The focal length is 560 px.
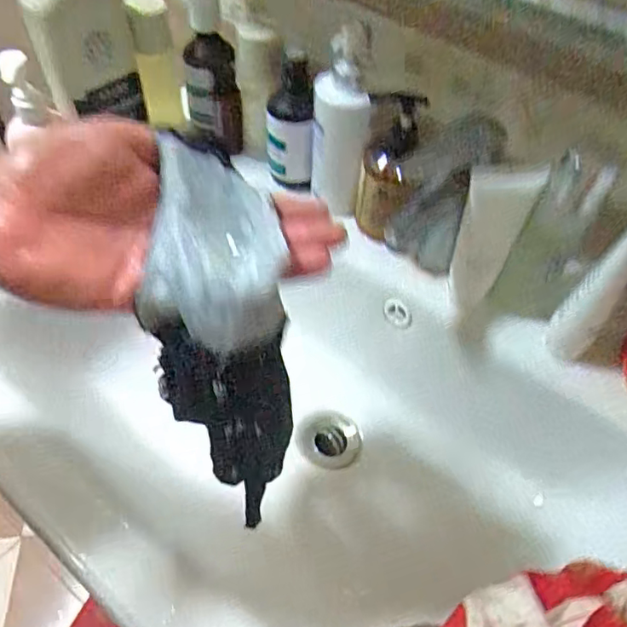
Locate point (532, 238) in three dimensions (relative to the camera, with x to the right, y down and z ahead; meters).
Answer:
(0.182, -0.063, 0.464)

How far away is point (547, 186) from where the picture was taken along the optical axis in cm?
43.4

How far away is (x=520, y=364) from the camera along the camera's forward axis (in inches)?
20.30

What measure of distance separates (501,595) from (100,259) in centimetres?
34.2

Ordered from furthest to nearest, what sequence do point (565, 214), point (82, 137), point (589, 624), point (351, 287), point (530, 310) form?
point (351, 287), point (530, 310), point (565, 214), point (589, 624), point (82, 137)

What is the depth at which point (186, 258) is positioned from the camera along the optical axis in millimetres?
260

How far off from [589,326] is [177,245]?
14.51 inches

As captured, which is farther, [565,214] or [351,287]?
[351,287]

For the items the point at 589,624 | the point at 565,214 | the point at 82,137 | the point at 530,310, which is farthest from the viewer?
the point at 530,310

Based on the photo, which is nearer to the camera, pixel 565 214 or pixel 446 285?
pixel 565 214

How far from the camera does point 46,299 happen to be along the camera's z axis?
256 mm

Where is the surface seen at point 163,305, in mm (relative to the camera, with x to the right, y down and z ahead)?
(-67, -4, 250)

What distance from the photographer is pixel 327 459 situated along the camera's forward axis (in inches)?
22.90

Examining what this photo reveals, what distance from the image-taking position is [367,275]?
576 mm

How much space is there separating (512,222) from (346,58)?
19.6cm

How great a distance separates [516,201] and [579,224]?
0.052m

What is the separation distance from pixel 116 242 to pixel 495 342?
0.376 m

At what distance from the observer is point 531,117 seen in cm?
48.7

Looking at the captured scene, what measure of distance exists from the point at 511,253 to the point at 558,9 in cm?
20.4

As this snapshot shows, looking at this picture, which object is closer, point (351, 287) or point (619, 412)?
point (619, 412)

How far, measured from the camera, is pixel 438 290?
0.547 metres

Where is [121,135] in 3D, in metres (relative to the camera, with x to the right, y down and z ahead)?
(-0.094, -0.088, 0.275)

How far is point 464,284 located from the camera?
508 mm
